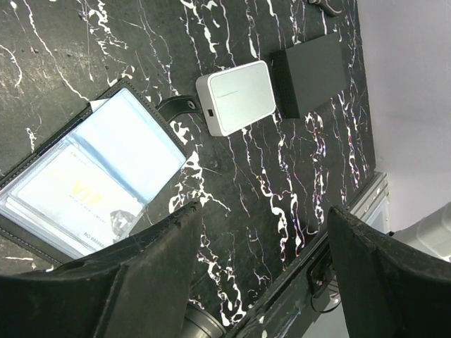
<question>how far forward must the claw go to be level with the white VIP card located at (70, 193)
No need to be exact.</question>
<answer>6 centimeters</answer>
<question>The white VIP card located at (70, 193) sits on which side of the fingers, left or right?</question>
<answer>left</answer>
